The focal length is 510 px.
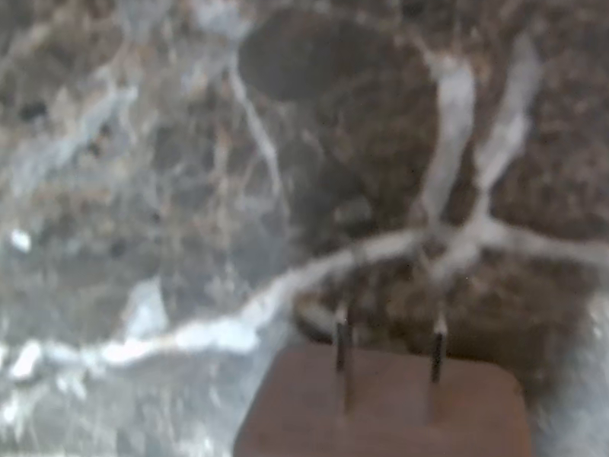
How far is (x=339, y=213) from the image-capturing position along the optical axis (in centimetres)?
8.0

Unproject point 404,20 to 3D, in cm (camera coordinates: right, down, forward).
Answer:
(1.3, -2.5, 6.6)

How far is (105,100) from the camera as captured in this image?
0.08 metres

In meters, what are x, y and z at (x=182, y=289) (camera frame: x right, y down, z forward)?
(-0.021, 0.010, 0.094)

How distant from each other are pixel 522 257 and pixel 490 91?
0.02 meters

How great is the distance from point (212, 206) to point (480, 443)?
0.05m

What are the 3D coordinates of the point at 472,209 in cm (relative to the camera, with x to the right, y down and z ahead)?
(2.5, -0.3, 7.4)

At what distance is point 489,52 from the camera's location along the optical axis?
6.5 cm

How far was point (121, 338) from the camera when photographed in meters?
0.10

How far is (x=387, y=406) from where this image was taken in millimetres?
72

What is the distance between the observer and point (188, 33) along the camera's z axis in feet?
0.24

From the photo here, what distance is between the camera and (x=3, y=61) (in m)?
0.08

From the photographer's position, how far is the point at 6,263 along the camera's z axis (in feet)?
0.33

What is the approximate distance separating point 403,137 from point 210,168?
3.0 cm

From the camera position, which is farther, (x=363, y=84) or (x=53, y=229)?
(x=53, y=229)

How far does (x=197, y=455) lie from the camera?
0.11 m

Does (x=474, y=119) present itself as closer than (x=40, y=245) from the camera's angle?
Yes

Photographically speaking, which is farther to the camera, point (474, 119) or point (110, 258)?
point (110, 258)

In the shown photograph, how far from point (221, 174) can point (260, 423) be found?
35mm

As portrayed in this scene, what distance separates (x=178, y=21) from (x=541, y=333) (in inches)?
2.78
